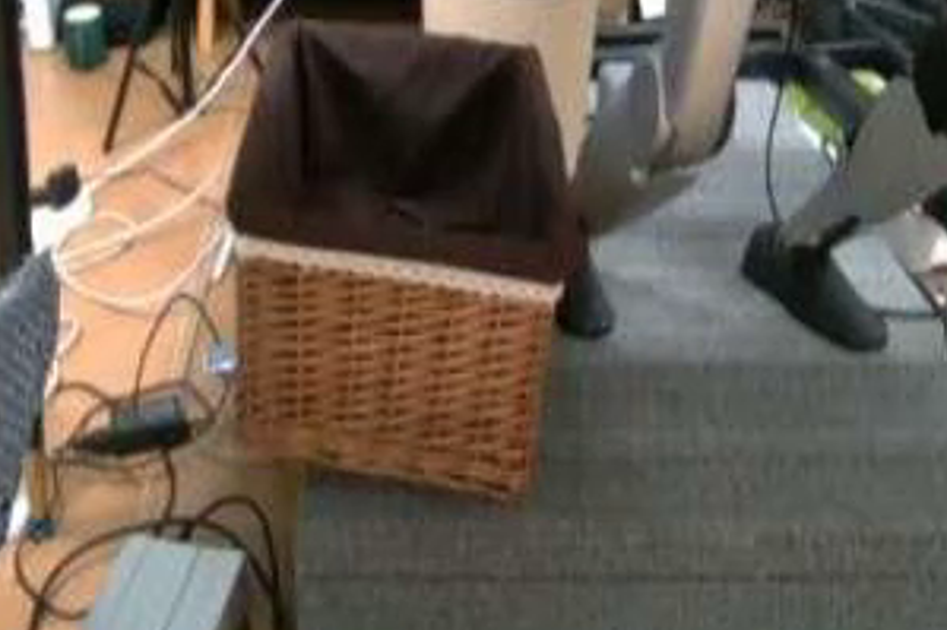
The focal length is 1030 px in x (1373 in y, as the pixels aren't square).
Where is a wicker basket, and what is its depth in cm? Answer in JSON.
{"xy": [394, 368], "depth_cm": 96.5}
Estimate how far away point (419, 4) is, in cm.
241.8
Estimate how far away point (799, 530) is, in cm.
97.3
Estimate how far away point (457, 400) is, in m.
0.973
